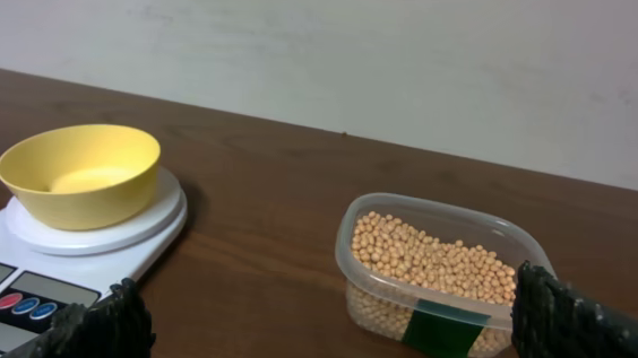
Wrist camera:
I'm trying to tell which is farther from the camera, the point at (112,352) or the point at (498,357).
A: the point at (498,357)
B: the point at (112,352)
A
Say the depth of the point at (130,182).
A: 145 mm
B: 73 mm
C: 287 mm
C
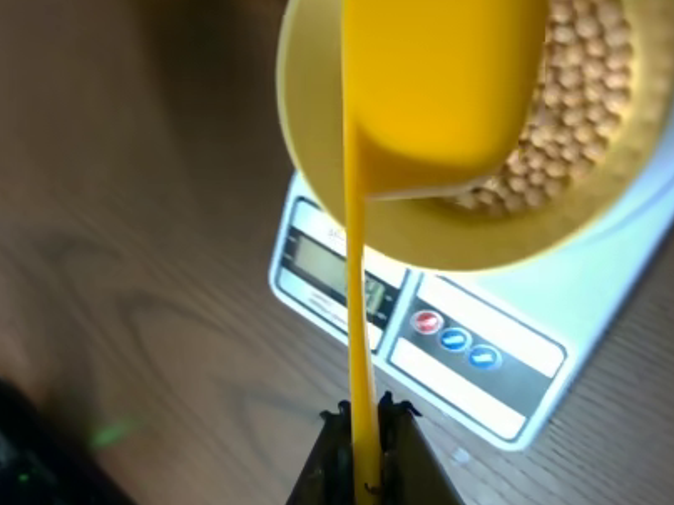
I'm trying to tell which is farther from the camera, the point at (666,209) or the point at (270,453).
A: the point at (270,453)
B: the point at (666,209)
A
Say the depth of the point at (54,12).
A: 380 mm
B: 815 mm
A
